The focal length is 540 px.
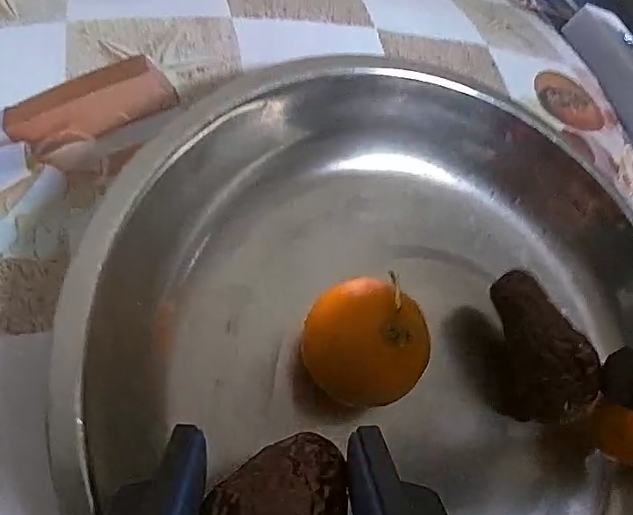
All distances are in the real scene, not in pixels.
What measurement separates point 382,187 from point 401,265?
3.0 cm

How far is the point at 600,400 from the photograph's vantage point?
0.164 m

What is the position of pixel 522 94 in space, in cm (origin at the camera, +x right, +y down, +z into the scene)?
(10.3, -8.2, 24.7)

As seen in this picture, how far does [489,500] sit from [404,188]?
0.115 meters

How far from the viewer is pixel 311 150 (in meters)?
0.180

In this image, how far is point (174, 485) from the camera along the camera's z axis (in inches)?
3.48

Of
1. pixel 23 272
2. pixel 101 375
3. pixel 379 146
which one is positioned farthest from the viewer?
pixel 379 146

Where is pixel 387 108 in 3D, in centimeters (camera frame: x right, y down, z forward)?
(2.6, -5.3, 18.7)

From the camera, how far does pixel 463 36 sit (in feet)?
0.825

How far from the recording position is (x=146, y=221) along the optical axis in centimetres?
13.3

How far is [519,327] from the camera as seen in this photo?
0.171 m

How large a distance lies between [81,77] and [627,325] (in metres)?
0.235

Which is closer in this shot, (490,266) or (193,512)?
(193,512)

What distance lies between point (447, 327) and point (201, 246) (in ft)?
0.289

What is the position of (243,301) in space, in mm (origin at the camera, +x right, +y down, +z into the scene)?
(-22, 13, 159)

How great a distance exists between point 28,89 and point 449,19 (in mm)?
203

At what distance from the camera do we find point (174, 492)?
8.7 centimetres

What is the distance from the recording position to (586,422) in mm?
186

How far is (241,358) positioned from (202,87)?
3.90 inches

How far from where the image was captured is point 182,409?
138 mm

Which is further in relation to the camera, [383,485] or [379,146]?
[379,146]

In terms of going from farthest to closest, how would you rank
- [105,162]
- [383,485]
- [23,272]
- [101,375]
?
[105,162], [23,272], [101,375], [383,485]

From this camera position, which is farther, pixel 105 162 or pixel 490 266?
pixel 490 266
